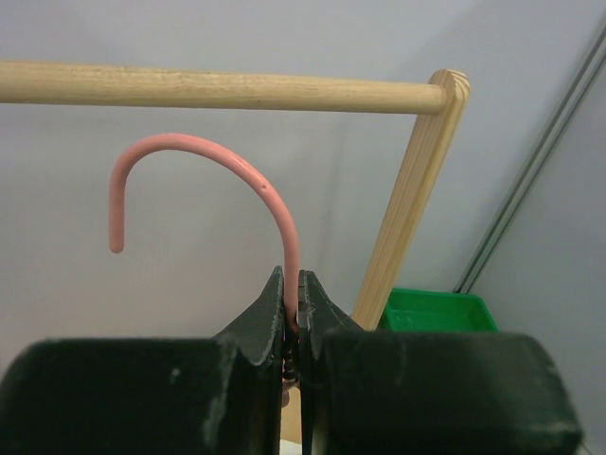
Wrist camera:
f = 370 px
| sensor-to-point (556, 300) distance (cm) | 77 |
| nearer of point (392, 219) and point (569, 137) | point (392, 219) |
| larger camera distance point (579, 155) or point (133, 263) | point (579, 155) |
